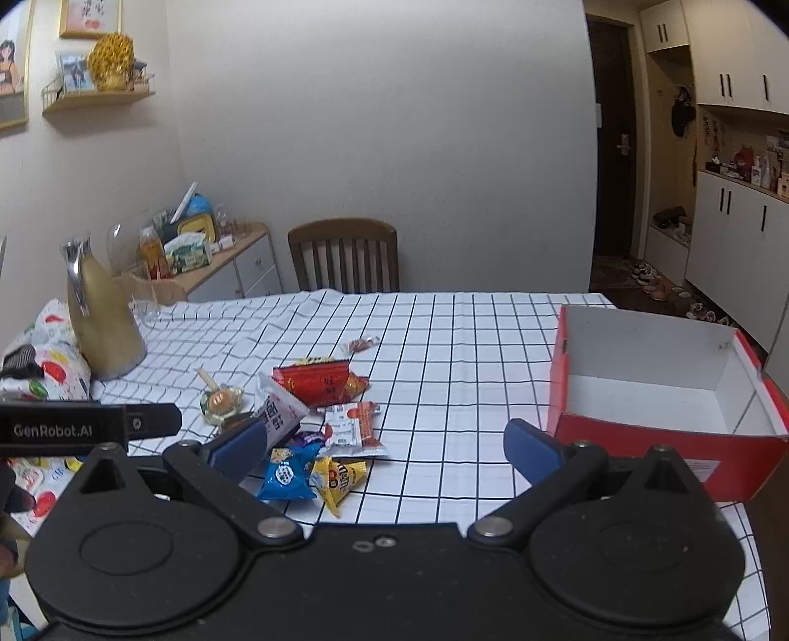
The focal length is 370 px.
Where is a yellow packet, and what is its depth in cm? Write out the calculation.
Location: (333, 479)
Edges: (313, 466), (350, 489)
Size in pixels = sqrt((350 - 313)^2 + (489 - 466)^2) = 44 px
Real size: about 4.2 cm
Distance from the camera = focal length * real size / size in pixels = 370 * 4.2 / 44 = 35.3 cm
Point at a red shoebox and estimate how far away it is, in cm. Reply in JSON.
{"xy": [636, 381], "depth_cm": 42.2}
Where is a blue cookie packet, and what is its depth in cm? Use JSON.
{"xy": [289, 466], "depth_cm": 33.6}
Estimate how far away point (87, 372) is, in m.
0.516
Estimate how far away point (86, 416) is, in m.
0.111
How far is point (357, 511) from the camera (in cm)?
33.1
